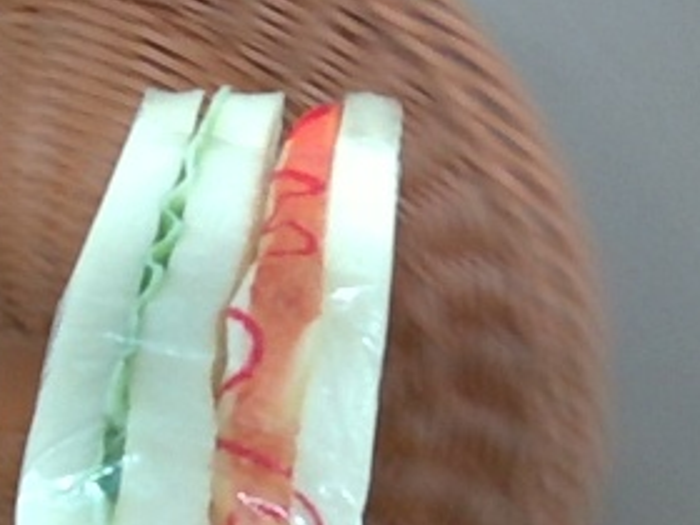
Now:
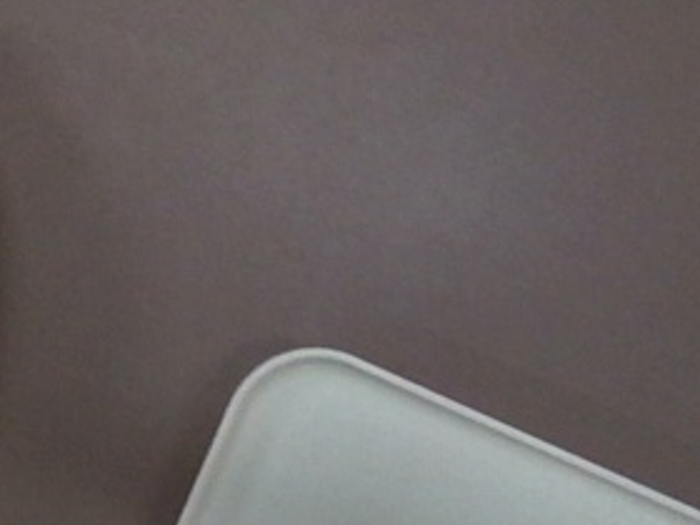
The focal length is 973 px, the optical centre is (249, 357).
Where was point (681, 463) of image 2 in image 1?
out of view
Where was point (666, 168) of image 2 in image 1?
out of view
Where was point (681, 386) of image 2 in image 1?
out of view
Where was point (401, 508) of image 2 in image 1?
out of view
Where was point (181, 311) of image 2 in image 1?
out of view
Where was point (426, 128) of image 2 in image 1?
out of view
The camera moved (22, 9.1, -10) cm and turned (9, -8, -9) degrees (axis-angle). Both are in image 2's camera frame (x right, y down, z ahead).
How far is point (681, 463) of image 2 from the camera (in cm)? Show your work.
In image 1: out of view, so can't triangulate
Depth ≈ 33.8 cm
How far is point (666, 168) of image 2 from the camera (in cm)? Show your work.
In image 1: out of view, so can't triangulate
Depth ≈ 33.4 cm
